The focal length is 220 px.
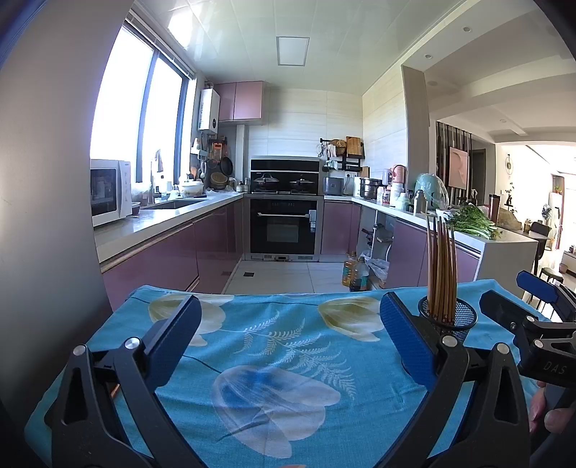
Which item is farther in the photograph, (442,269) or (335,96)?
(335,96)

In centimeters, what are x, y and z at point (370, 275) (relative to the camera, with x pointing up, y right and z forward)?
(-38.5, 71.7, 186.1)

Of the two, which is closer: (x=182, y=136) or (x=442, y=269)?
(x=442, y=269)

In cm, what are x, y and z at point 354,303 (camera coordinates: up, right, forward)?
(-13.6, 12.3, 39.9)

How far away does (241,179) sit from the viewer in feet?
9.38

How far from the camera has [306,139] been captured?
9.288 ft

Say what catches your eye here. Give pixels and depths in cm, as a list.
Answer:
- turquoise cloth [273, 345]: 30.0 cm

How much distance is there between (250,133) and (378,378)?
120.83 inches

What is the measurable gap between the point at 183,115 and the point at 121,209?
1829 mm

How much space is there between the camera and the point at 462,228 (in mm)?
778

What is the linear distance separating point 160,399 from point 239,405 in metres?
0.10

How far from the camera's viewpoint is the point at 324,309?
38.4 cm

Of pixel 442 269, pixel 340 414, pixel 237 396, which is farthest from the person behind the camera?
pixel 442 269

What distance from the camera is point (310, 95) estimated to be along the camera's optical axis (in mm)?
2692

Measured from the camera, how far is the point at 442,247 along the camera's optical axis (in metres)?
0.27

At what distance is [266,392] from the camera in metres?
0.21

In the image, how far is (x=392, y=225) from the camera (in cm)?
157.7

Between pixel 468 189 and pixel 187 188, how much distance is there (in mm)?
4421
